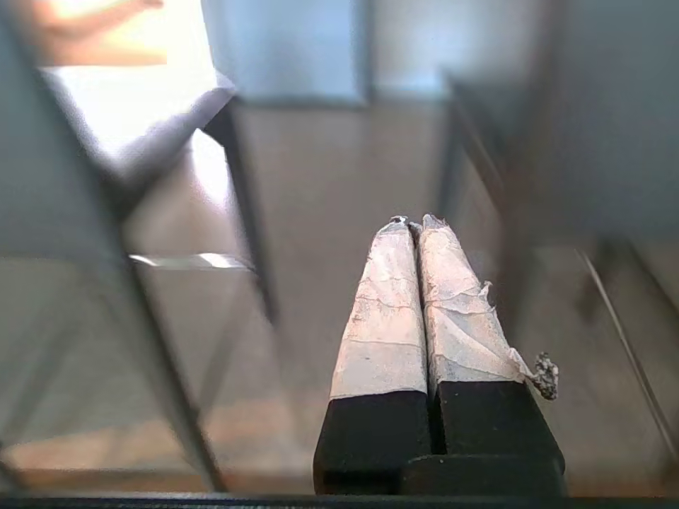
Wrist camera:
Question: From the camera's point of view, is point (653, 432) more than 2 m away?
Answer: No.

Question: How far away from the viewer does point (390, 61) sit in m?
Answer: Approx. 2.040 m.

Question: Am I right that point (257, 413) is closer to the camera than point (605, 312), or not?
Answer: Yes.

Question: how far is it point (653, 432) to point (272, 346)
Give it in m.
Answer: Approx. 0.817 m.

Question: Please compare point (272, 346) and point (542, 189) and say which is nearer to the camera.
Answer: Point (542, 189).

Question: Can you tell how far point (667, 49) is from the camera in m?
Answer: Approx. 0.333 m.

Question: Judging from the image, how far is point (257, 413) from point (605, 312) in m?
Answer: Approx. 0.874 m.

